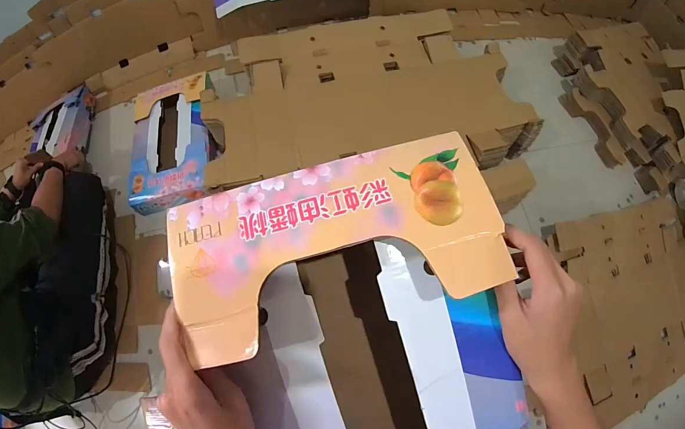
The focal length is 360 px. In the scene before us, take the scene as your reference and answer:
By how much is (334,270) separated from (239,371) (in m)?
0.139

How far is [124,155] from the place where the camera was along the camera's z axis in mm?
1060

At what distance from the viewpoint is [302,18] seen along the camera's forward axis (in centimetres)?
119.0

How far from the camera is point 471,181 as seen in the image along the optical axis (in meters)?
0.258

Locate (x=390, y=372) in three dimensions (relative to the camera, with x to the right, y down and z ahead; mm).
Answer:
(47, 161, 339)

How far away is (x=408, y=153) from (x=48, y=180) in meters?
0.816

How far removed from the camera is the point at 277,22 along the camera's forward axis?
3.914ft

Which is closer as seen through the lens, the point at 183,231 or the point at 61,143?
the point at 183,231

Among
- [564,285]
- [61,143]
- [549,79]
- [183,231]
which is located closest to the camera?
[564,285]

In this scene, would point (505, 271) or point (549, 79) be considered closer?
point (505, 271)

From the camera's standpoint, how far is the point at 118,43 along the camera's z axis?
3.326 ft

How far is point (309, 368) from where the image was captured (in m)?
0.255

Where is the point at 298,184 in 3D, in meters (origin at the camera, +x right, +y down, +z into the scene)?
(-0.033, -0.022, 0.270)

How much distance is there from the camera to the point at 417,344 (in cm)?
26.0

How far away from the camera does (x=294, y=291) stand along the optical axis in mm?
264

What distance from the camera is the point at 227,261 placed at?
0.247 meters

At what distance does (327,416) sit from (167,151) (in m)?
0.862

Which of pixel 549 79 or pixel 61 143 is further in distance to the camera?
pixel 549 79

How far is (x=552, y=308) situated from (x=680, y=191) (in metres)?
1.335

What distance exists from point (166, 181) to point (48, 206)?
32.7 centimetres

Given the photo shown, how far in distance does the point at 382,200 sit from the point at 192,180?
72.0cm

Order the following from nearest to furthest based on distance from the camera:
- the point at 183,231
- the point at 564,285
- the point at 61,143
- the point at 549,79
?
the point at 564,285 < the point at 183,231 < the point at 61,143 < the point at 549,79

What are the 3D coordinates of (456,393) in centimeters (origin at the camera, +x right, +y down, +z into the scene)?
(9.1, 14.5, 25.5)
